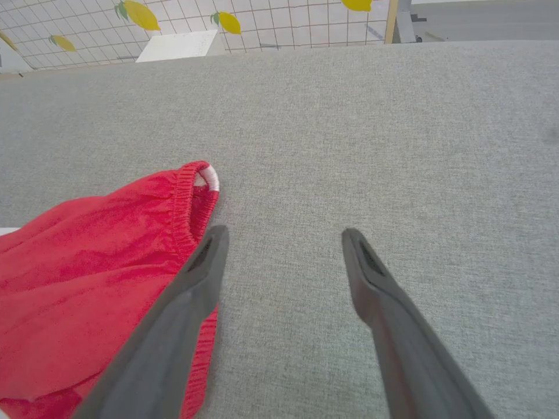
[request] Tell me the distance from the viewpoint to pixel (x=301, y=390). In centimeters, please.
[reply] Roughly 16.0 centimeters from the viewpoint.
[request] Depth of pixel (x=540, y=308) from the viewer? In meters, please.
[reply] The camera is 0.160 meters from pixel (x=540, y=308).
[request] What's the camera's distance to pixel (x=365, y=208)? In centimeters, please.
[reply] The camera is 20.4 centimeters from pixel (x=365, y=208).
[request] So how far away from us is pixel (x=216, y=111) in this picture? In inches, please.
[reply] That's 11.2 inches.
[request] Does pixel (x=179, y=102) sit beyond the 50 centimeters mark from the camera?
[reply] No
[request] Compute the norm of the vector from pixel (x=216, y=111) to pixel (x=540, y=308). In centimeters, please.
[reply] roughly 28.9 centimeters
